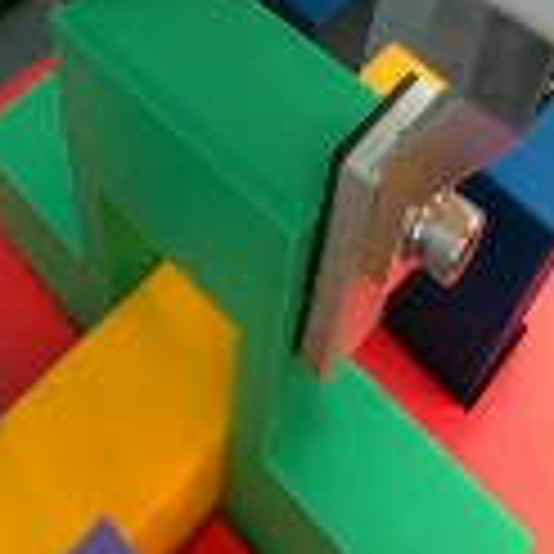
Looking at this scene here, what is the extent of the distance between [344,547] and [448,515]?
0.078ft

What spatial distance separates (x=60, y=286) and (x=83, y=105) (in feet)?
0.202

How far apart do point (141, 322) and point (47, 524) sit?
4.4 centimetres

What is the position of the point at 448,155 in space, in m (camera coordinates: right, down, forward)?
(0.023, -0.012, 0.104)

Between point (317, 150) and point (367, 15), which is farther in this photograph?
point (367, 15)

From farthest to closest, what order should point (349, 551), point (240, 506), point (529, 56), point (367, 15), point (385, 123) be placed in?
point (367, 15), point (240, 506), point (349, 551), point (385, 123), point (529, 56)

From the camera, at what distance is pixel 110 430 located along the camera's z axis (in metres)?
0.155

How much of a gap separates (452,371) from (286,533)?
0.066m

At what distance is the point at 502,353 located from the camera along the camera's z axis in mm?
221

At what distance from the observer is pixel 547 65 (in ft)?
0.299

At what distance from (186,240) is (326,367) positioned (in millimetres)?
32

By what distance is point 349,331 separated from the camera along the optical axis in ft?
0.429

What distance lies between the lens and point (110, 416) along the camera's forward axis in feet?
0.513

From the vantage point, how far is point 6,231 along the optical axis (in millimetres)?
205

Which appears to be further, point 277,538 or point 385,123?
point 277,538

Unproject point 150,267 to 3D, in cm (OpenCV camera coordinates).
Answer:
(-3.4, -0.2, 18.7)

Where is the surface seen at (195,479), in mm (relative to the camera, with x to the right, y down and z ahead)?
(-18, 34, 157)

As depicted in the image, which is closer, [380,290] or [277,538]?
[380,290]

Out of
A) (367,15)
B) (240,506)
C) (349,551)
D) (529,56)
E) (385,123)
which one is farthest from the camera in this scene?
(367,15)

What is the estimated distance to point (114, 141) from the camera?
5.45 inches

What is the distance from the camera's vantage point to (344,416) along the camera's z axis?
163mm

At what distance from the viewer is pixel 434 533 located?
153 mm

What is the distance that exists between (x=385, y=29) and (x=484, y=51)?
0.291 meters
